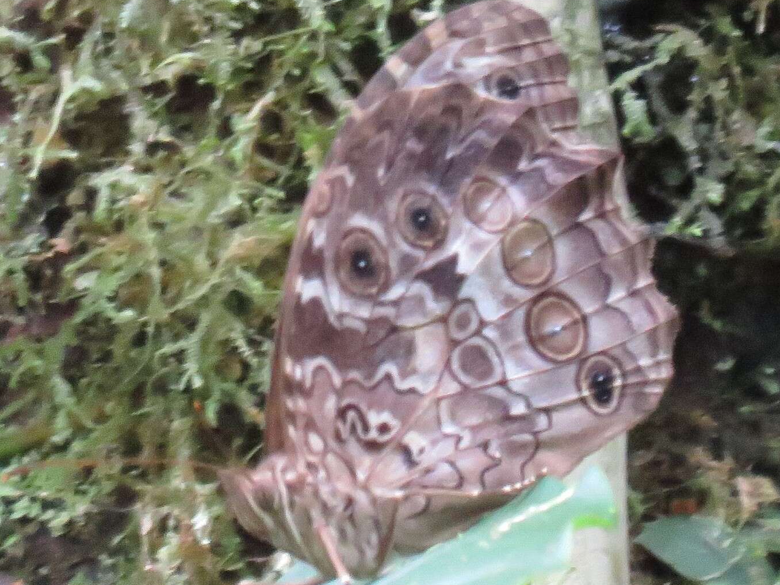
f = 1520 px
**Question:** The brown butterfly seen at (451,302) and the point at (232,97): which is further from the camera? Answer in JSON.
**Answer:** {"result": "point at (232,97)"}

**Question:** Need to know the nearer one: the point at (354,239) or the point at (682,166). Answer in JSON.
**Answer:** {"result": "point at (354,239)"}

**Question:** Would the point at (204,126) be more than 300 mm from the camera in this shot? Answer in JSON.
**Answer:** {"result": false}

